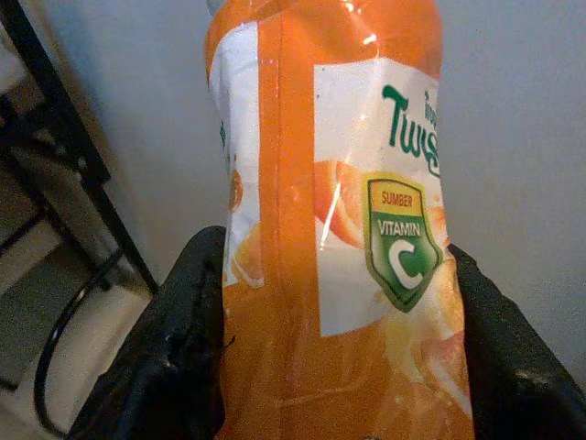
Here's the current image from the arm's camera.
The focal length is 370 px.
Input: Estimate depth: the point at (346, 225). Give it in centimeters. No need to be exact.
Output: 6 cm
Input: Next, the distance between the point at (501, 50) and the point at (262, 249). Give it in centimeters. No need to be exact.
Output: 27 cm
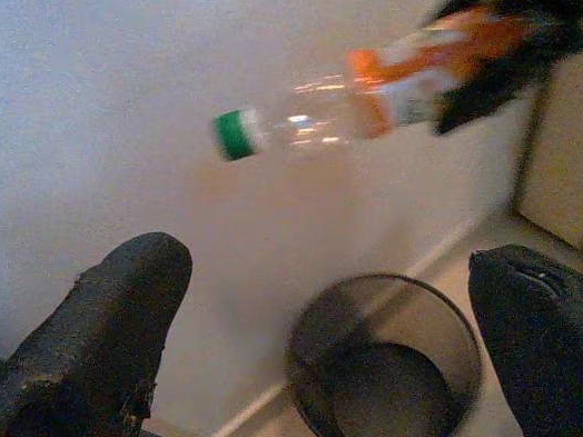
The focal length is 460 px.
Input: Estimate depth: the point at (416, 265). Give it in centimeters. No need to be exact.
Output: 84 cm
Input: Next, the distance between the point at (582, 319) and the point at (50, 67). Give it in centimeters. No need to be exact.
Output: 31 cm
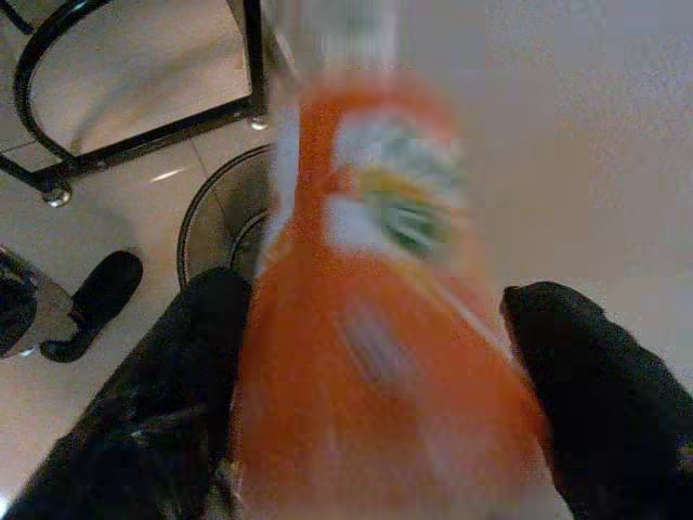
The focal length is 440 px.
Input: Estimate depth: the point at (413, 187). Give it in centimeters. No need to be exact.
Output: 11 cm
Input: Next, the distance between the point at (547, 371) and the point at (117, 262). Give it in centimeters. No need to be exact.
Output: 69 cm
